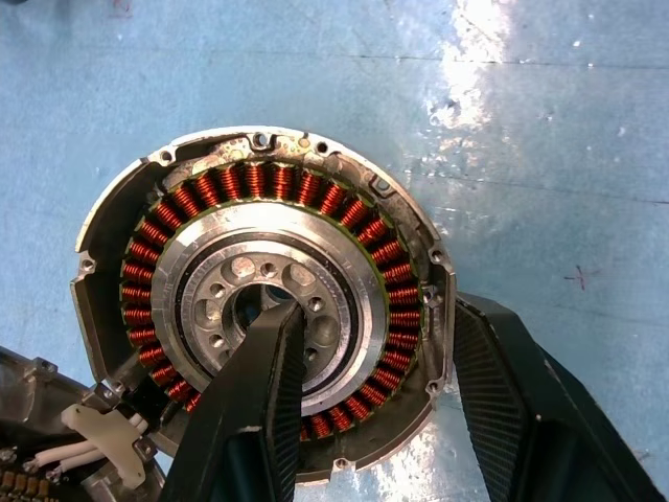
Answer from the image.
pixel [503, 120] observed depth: 12 centimeters
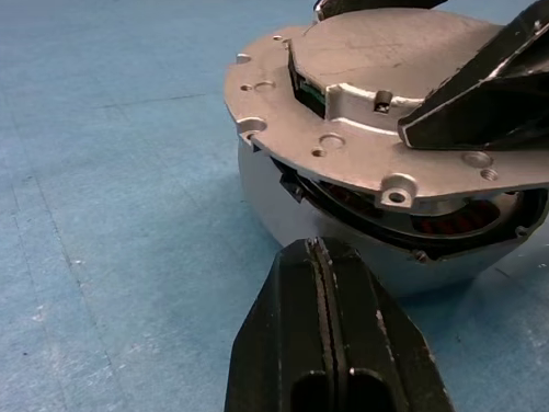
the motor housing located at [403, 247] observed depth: 10 centimeters
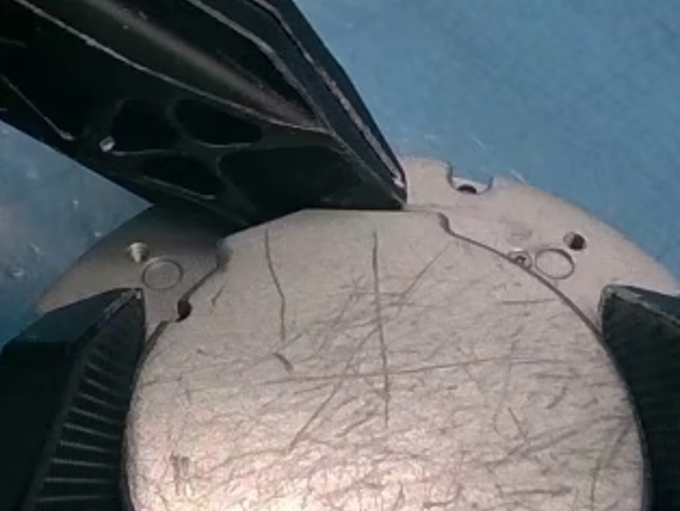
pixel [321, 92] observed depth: 10 centimeters
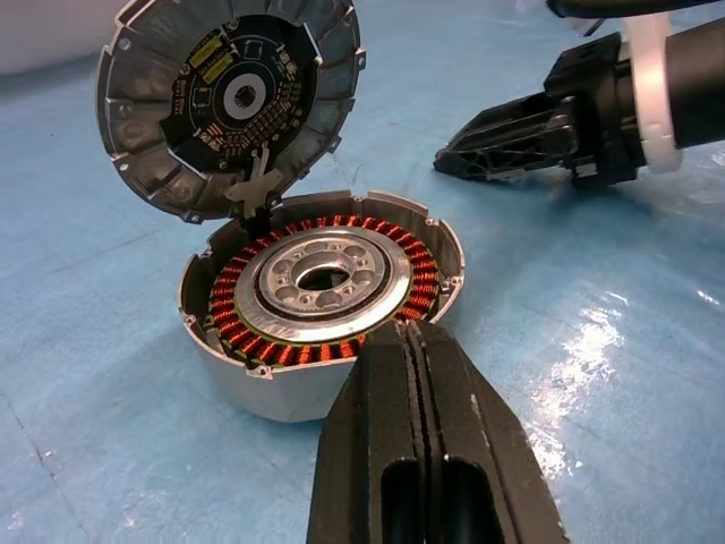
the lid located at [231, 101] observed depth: 14 centimeters
